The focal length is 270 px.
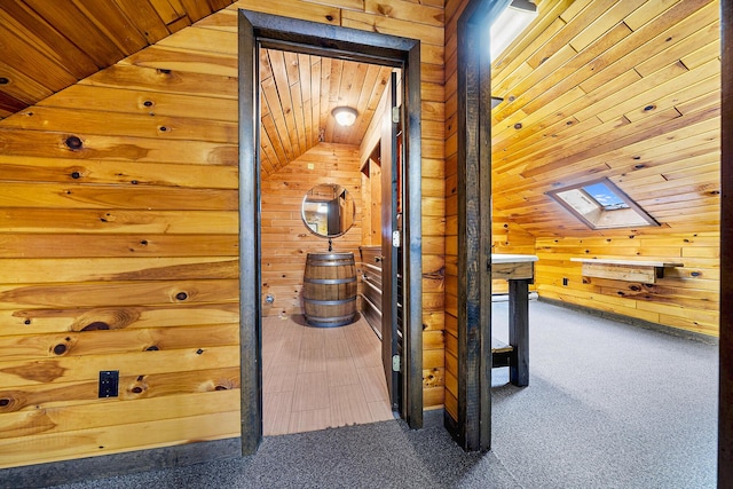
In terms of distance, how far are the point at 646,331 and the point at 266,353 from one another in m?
3.86

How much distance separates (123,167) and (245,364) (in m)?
0.97

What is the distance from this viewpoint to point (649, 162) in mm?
2182

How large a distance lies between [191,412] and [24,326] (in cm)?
71

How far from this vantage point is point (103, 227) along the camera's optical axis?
1105 mm

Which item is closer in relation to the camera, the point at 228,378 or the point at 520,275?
the point at 228,378

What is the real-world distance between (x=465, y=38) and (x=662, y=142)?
1915 mm

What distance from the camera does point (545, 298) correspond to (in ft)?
13.9

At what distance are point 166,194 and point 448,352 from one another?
1.49 meters

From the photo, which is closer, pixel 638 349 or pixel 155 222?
pixel 155 222

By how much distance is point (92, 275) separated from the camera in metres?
1.10

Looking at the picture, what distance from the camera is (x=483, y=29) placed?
1.21 meters

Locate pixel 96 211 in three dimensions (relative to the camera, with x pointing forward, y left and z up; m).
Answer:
(1.10, 1.09, 0.13)

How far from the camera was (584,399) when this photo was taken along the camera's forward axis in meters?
1.62

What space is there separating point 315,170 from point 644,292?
13.4 ft

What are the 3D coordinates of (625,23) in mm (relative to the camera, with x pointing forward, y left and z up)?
(1483, -1415, 1205)

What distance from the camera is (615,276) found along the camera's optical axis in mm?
3117

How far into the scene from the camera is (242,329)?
3.91 ft

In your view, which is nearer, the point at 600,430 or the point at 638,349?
the point at 600,430

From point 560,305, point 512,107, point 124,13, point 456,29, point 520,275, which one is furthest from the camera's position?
point 560,305

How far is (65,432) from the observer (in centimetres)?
109

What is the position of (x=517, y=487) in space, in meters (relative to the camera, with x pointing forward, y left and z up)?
(1.03, -0.57, -0.92)

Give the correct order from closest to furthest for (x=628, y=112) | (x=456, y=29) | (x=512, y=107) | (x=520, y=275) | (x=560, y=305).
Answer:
(x=456, y=29)
(x=520, y=275)
(x=628, y=112)
(x=512, y=107)
(x=560, y=305)
